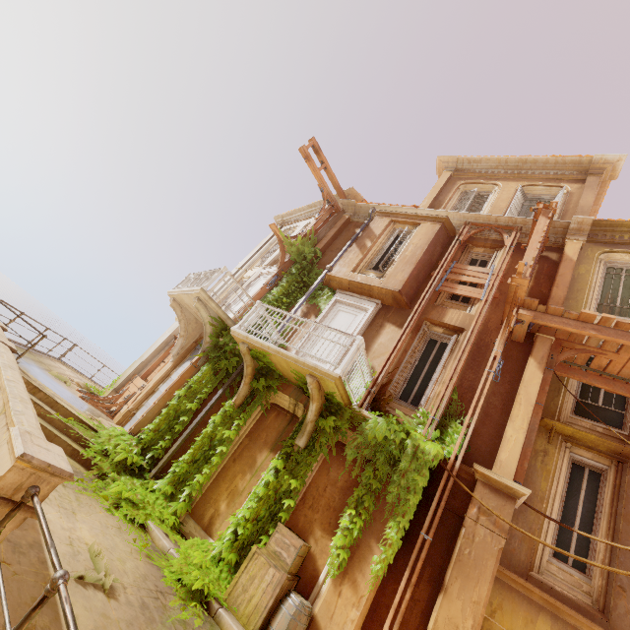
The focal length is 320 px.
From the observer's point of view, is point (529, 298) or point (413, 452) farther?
point (529, 298)

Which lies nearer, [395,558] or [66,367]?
[395,558]

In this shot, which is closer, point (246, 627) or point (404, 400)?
point (246, 627)

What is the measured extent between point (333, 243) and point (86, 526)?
1146 centimetres

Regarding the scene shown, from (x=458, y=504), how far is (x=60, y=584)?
6.60m

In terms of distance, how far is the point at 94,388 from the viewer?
13.2 m

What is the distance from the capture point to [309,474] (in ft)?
24.1

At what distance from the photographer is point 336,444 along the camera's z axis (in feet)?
25.6

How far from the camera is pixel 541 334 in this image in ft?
25.9

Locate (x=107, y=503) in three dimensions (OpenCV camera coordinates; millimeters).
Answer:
(-4212, 3831, 6402)

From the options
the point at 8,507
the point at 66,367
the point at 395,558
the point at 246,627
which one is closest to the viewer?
the point at 8,507

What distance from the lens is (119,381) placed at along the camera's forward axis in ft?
44.0

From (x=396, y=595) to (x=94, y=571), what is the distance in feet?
16.3

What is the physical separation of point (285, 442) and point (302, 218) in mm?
12554

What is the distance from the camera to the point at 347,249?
42.3ft

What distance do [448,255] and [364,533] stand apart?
8573 mm

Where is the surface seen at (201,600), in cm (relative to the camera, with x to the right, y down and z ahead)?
(-192, 484, 533)

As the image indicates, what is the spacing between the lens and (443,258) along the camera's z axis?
1059cm

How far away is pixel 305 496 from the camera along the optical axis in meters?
7.21

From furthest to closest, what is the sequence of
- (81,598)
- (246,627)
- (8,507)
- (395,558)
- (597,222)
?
(597,222)
(395,558)
(246,627)
(81,598)
(8,507)

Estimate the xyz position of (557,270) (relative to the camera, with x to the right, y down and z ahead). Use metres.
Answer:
(6.97, -1.29, 9.05)

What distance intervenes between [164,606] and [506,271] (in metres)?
11.3

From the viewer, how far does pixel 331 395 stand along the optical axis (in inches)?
296
